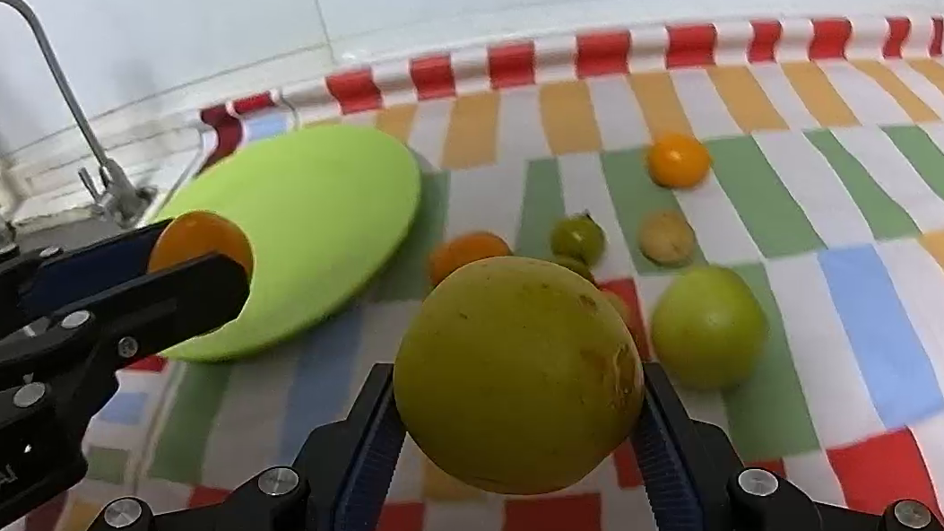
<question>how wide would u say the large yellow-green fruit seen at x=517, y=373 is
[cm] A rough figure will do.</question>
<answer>around 4 centimetres</answer>
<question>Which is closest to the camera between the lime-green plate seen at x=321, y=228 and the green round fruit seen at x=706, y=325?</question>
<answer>the green round fruit</answer>
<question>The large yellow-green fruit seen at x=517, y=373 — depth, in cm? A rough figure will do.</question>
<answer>around 9 centimetres</answer>
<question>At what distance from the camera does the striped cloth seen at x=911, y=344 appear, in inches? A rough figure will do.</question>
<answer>around 8 inches</answer>
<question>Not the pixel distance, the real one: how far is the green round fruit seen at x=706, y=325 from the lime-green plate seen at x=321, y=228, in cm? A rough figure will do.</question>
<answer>around 24 centimetres</answer>
